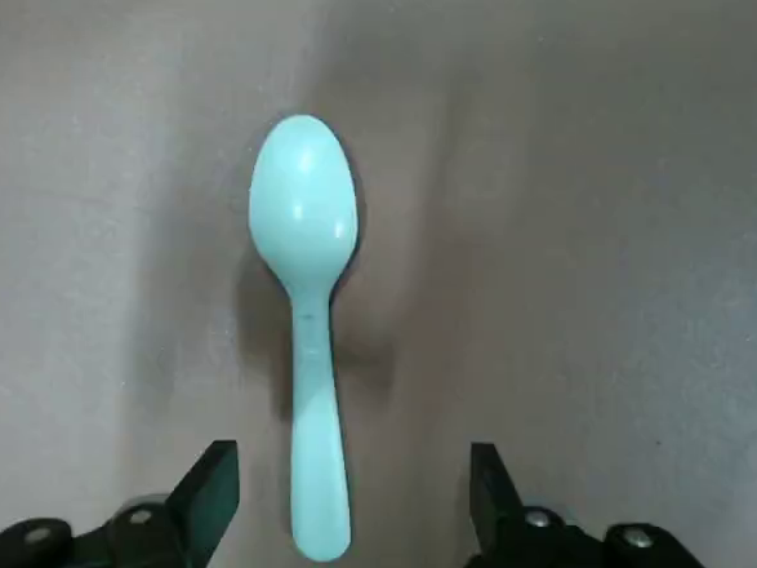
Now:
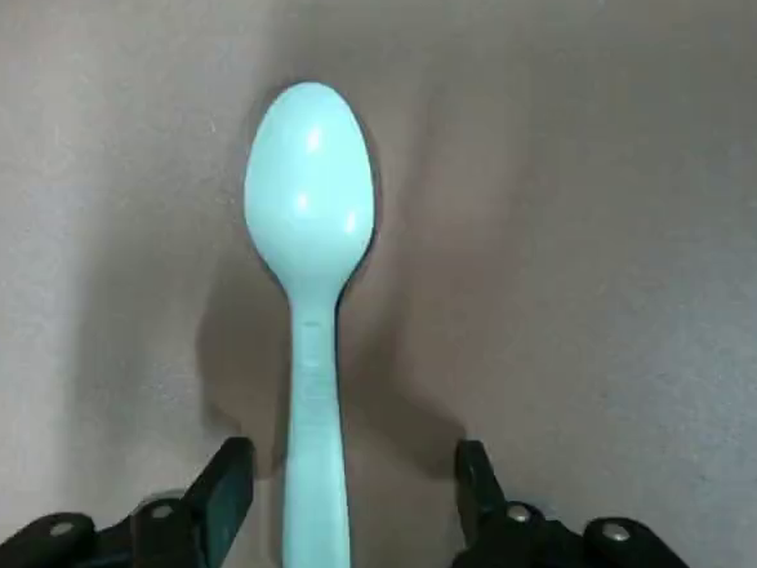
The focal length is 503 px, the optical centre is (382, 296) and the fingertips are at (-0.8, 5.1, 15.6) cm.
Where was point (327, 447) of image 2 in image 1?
[326, 419]
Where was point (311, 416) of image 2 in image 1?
[311, 394]
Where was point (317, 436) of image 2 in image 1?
[317, 411]
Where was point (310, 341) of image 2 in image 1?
[307, 331]
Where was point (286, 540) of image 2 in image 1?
[294, 500]
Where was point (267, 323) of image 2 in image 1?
[272, 315]
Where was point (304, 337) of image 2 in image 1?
[303, 328]
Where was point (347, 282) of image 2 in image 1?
[338, 281]
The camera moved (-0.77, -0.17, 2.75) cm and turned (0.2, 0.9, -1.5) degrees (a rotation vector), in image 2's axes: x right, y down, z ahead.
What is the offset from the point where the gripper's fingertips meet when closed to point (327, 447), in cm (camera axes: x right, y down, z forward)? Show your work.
Same point in image 1: (326, 419)
Lens distortion: small
With the camera's turn undone = (326, 419) rotated by (-0.2, -0.9, 1.5) degrees = (315, 419)
Shift in y = 419 - 447 = -28 px
Pixels from centre = 419 - 296 = 123 px
Depth = (focal length · move down - pixels from centre · move ahead) / shift = (503 · (-0.17) - 123 · 2.75) / (-28) = (-85.51 - 338.25) / (-28) = -423.76 / (-28) = 15.1 cm
Right of the camera = (x - centre x) · depth / focal length = (327 - 382) · 15.1 / 503 = -1.7 cm
Down from the camera = (y - centre y) · depth / focal length = (447 - 296) · 15.1 / 503 = 4.5 cm
From the fingertips = (right, down, depth) - fingertips = (-1.7, 4.5, 15.1) - (-0.8, 5.1, 15.6) = (-0.9, -0.6, -0.5) cm
Between the fingers? yes
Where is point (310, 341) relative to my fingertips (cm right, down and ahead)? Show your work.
Same point in image 1: (307, 331)
Lens distortion: small
With the camera's turn undone = (307, 331) rotated by (-0.2, -0.9, 1.5) degrees = (298, 331)
Shift in x = 298 - 310 = -12 px
Pixels from centre = 298 - 382 = -84 px
Depth = (focal length · move right - pixels from centre · move ahead) / shift = (503 · (-0.77) - (-84) · 2.75) / (-12) = (-387.31 - (-231)) / (-12) = -156.31 / (-12) = 13.0 cm
Right of the camera = (x - centre x) · depth / focal length = (310 - 382) · 13.0 / 503 = -1.9 cm
Down from the camera = (y - centre y) · depth / focal length = (341 - 296) · 13.0 / 503 = 1.2 cm
From the fingertips = (right, down, depth) - fingertips = (-1.9, 1.2, 13.0) - (-0.8, 5.1, 15.6) = (-1.1, -3.9, -2.6) cm
Between the fingers? no
